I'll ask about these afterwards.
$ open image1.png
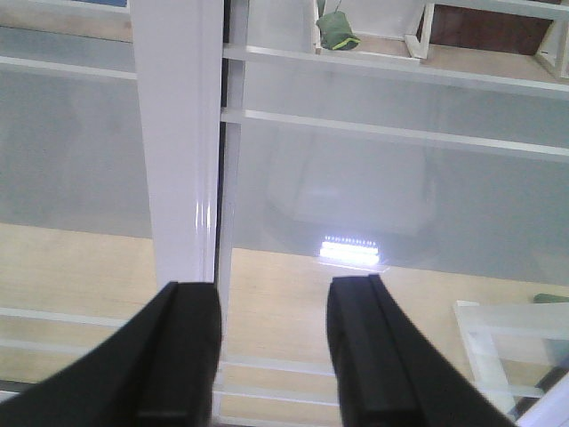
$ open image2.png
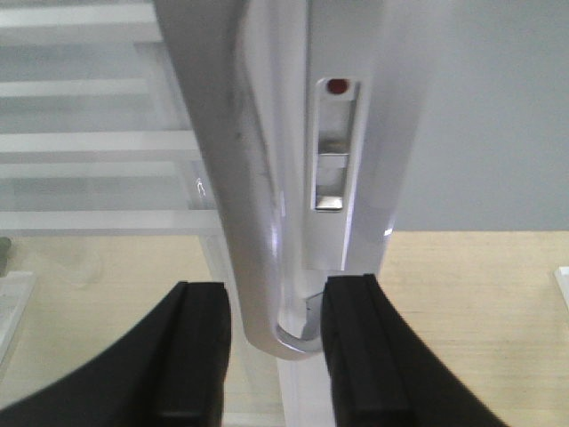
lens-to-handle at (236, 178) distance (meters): 0.138
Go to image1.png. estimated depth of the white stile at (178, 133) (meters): 0.444
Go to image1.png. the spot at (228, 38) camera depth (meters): 0.399
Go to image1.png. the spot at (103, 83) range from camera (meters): 0.437
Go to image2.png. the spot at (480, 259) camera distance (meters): 1.196
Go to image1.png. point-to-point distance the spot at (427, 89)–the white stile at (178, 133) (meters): 0.242
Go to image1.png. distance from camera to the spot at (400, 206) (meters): 0.511
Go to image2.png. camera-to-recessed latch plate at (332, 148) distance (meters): 0.151
